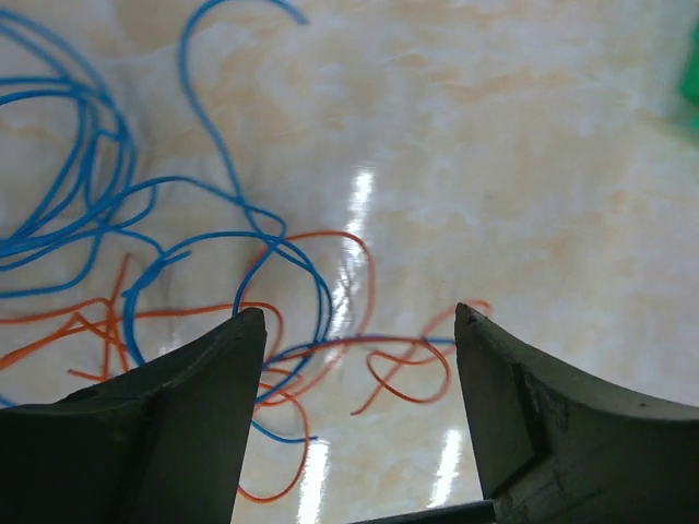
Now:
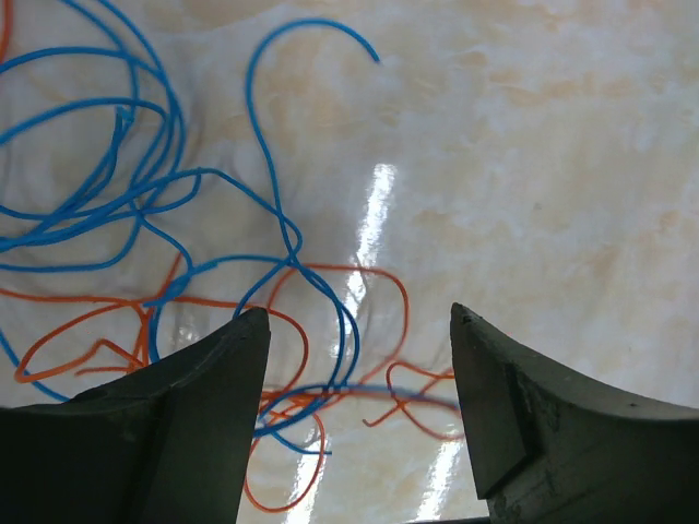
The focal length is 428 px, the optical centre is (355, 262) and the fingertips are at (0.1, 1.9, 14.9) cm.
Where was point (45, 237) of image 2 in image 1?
[5, 263]
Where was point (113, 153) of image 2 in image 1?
[63, 176]
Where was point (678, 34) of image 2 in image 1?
[608, 25]
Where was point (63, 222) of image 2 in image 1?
[23, 246]
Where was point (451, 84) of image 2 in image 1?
[392, 86]
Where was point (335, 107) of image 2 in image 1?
[282, 116]
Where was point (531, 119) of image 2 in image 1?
[473, 114]
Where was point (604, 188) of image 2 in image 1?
[552, 174]
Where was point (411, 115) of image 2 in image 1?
[356, 118]
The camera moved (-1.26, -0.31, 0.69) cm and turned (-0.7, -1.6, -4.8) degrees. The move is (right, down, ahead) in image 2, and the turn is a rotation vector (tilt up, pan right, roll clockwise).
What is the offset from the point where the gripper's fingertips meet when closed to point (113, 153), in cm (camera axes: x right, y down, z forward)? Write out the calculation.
Same point in image 1: (63, 176)
Lens distortion: small
With the camera's turn undone = (63, 176) rotated by (0.7, 1.6, 4.8) degrees = (88, 149)
Disparity in x = 88 - 113 = -25 px
Pixels from centre = 88 - 355 = -267 px
Depth = (focal length * move right - pixels from centre * move ahead) / disparity = (428 * (-1.26) - (-267) * 0.69) / (-25) = (-539.28 - (-184.23)) / (-25) = -355.05 / (-25) = 14.2 cm
Right of the camera = (x - centre x) * depth / focal length = (113 - 355) * 14.2 / 428 = -8.0 cm
Down from the camera = (y - centre y) * depth / focal length = (153 - 262) * 14.2 / 428 = -3.6 cm
Offset = (right, down, depth) - fingertips = (-8.0, -3.6, 14.2) - (0.1, 1.9, 14.9) = (-8.1, -5.5, -0.7) cm
Between the fingers? no
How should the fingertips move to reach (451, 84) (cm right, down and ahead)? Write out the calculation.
Same point in image 1: (392, 86)
Lens distortion: small
With the camera's turn undone = (392, 86) rotated by (0.7, 1.6, 4.8) degrees = (419, 84)
Disparity in x = 419 - 451 = -32 px
Pixels from centre = 419 - 355 = 64 px
Depth = (focal length * move right - pixels from centre * move ahead) / disparity = (428 * (-1.26) - 64 * 0.69) / (-32) = (-539.28 - 44.16) / (-32) = -583.44 / (-32) = 18.2 cm
Right of the camera = (x - centre x) * depth / focal length = (451 - 355) * 18.2 / 428 = 4.1 cm
Down from the camera = (y - centre y) * depth / focal length = (84 - 262) * 18.2 / 428 = -7.6 cm
Offset = (right, down, depth) - fingertips = (4.1, -7.6, 18.2) - (0.1, 1.9, 14.9) = (4.0, -9.5, 3.3) cm
Between the fingers? no
